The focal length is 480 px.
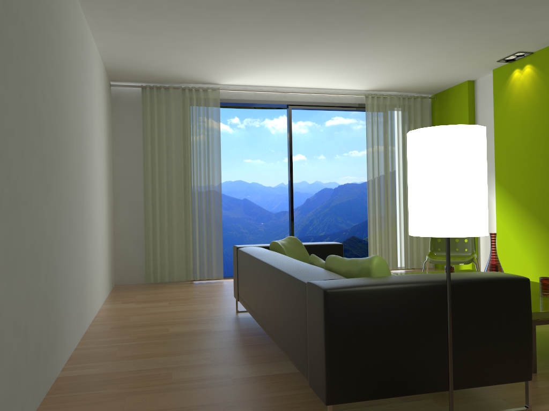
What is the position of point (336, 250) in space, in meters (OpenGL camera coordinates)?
(0.58, -0.42, -4.42)

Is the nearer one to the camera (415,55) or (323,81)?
(415,55)

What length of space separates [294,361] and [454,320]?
832 mm

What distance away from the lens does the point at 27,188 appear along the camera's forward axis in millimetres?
2230

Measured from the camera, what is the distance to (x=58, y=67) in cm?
296

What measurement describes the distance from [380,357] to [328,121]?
11.5 metres

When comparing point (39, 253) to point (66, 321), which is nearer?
point (39, 253)

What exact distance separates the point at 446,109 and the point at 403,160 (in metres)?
0.93

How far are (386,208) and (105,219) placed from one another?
3.90 meters

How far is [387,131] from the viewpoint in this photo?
6.97m

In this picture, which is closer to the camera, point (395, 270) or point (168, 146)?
point (168, 146)

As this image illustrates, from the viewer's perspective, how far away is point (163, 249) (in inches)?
244

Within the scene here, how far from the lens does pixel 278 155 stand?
13.0 m

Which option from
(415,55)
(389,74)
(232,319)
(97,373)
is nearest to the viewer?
(97,373)

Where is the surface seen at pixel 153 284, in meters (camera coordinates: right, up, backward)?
(-1.56, -1.03, -6.14)

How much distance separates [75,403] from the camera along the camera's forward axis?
2390mm

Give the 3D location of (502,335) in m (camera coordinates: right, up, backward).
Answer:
(1.02, -0.58, -2.14)

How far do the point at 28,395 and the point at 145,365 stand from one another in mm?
844

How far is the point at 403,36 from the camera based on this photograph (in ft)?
15.4

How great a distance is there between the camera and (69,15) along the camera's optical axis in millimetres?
3363

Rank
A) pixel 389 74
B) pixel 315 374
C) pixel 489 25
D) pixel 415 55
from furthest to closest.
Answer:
pixel 389 74 > pixel 415 55 > pixel 489 25 > pixel 315 374

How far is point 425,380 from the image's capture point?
6.74 ft

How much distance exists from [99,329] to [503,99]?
16.8ft
